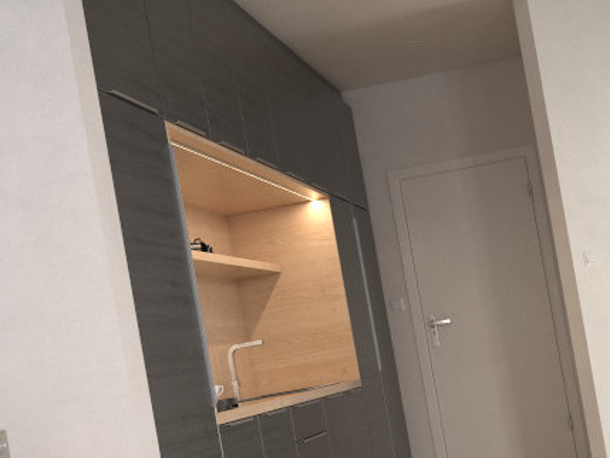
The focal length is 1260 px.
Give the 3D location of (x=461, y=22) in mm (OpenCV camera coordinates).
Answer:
(869, -1142, 7055)

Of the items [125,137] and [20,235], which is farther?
[125,137]

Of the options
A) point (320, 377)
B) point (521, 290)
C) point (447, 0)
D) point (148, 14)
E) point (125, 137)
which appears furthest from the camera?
point (521, 290)

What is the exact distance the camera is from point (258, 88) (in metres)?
5.98

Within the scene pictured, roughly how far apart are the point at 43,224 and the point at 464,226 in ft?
15.3

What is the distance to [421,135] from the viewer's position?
8232mm

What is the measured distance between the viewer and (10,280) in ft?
12.6

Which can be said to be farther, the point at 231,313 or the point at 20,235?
the point at 231,313

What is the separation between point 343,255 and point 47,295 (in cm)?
349

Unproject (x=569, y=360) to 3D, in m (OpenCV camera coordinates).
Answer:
(1.68, 0.83, 7.89)

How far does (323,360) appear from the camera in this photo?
23.1ft

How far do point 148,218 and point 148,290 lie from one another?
0.88 feet

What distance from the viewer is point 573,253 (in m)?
6.39

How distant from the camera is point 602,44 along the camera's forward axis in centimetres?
676

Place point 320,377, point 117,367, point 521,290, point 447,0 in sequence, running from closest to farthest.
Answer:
1. point 117,367
2. point 447,0
3. point 320,377
4. point 521,290

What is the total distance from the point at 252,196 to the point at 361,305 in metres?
1.18

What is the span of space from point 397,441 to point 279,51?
2.57 m

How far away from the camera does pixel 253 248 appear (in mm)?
7166

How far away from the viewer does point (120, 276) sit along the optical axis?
151 inches

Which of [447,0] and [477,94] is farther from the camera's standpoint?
[477,94]

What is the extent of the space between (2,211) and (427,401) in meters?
4.69

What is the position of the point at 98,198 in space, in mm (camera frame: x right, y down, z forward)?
(-599, -85, 3813)

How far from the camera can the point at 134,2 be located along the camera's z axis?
4.50m
